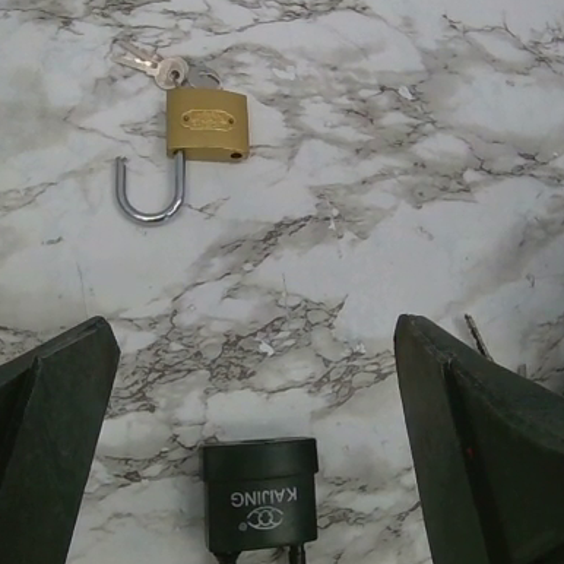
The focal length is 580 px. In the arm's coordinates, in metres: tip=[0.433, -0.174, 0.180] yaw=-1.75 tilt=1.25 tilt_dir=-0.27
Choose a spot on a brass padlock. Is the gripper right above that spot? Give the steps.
Brass padlock: pixel (206, 119)
Going straight down, the gripper lands at: (185, 401)
Offset right in the image: about 0.002 m
Offset up in the image: about 0.157 m
Image right, in the arm's axes = (cos(yaw), sin(yaw)) = (cos(-1.75), sin(-1.75)) = (-0.178, -0.984)
Image up, in the arm's axes = (-sin(yaw), cos(yaw)) = (0.984, -0.178)
Move = offset right * image right + offset up * image up = 0.002 * (-0.178, -0.984) + 0.157 * (0.984, -0.178) = (0.154, -0.030) m
Goal = tip + move = (0.433, -0.174) + (0.154, -0.030) = (0.587, -0.204) m
Distance to move = sqrt(0.154^2 + (-0.030)^2) = 0.157 m
Lined up (within 0.02 m)? 0.157 >= 0.02, so no
